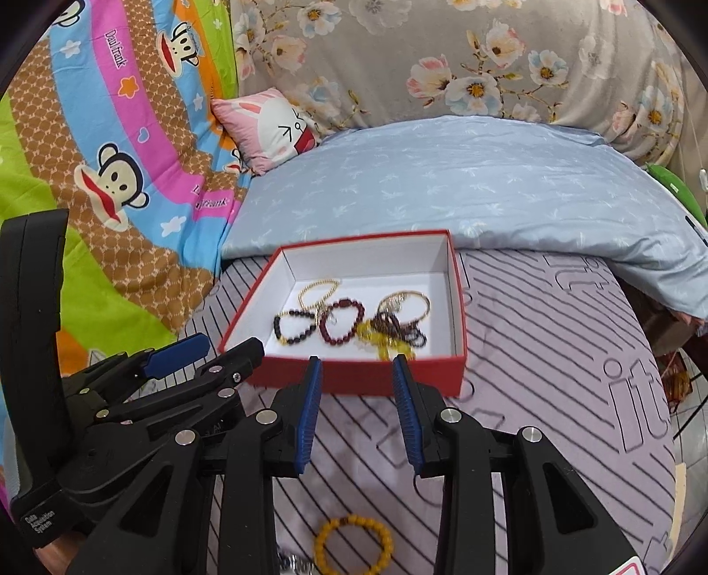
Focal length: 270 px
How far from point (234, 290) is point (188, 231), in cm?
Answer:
Approximately 22.2cm.
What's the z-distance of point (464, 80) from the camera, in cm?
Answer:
Approximately 71.1cm.
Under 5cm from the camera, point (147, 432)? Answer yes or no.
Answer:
No.
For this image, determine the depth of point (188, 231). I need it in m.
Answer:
Approximately 0.506m.
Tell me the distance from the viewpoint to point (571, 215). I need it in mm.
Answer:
Approximately 333mm.
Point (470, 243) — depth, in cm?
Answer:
Approximately 35.6cm.
